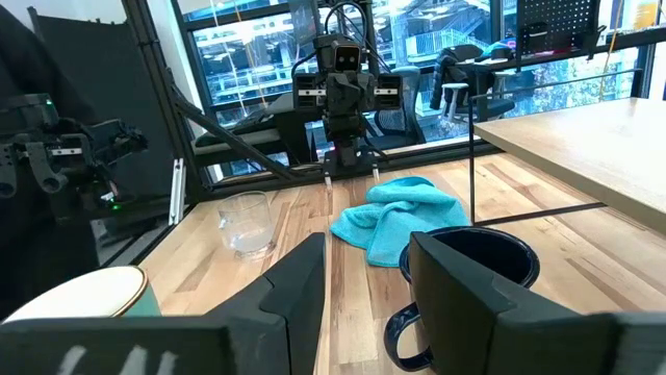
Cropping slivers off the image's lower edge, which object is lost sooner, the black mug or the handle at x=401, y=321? the handle
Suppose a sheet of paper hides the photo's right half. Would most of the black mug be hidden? yes
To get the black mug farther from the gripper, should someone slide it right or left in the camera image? right
